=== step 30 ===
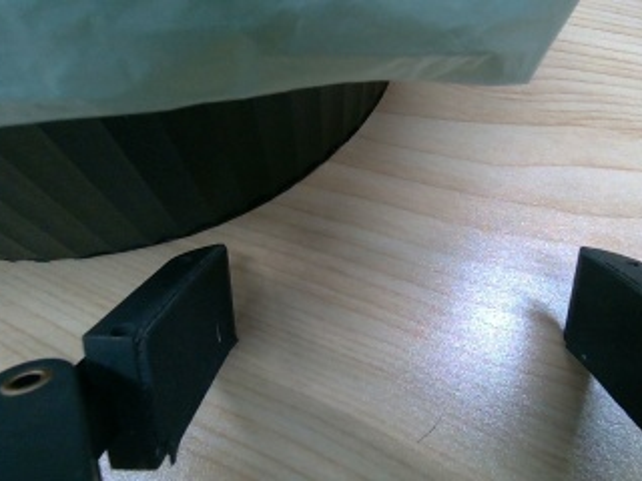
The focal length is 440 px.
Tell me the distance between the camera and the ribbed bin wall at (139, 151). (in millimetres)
Depth: 83 millimeters.
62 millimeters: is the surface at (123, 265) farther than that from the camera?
Yep.
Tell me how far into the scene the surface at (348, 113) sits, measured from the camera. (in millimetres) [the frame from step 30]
Somewhere near 103 millimeters.
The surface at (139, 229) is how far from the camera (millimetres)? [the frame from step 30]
Roughly 105 millimeters from the viewpoint.
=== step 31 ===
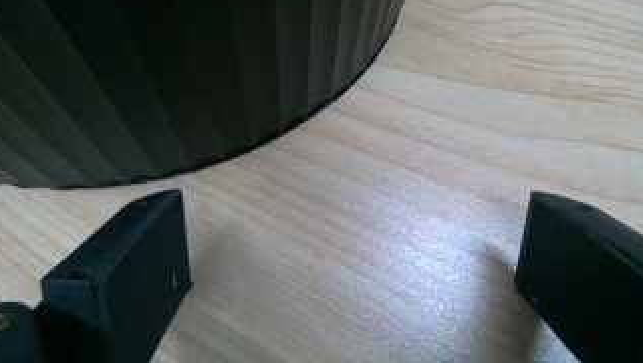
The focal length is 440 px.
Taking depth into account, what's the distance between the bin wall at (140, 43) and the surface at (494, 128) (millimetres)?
Straight line: 93 millimeters.
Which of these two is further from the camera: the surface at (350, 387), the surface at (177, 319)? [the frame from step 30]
The surface at (350, 387) is more distant.
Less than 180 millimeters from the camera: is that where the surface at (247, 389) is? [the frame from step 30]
Yep.
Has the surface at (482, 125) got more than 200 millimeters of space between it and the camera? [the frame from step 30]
Nope.
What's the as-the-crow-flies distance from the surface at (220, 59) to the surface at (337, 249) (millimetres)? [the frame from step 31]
approx 50 millimeters
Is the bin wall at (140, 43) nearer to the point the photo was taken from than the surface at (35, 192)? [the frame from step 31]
Yep.
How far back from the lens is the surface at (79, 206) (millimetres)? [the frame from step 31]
It's roughly 109 millimeters from the lens.
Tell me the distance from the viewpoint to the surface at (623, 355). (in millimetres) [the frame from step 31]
Roughly 65 millimeters from the viewpoint.
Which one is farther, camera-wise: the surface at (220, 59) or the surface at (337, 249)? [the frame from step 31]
The surface at (337, 249).
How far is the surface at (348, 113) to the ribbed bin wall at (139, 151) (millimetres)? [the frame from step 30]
It's about 46 millimeters.
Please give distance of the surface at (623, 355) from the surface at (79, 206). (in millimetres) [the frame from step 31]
roughly 116 millimeters
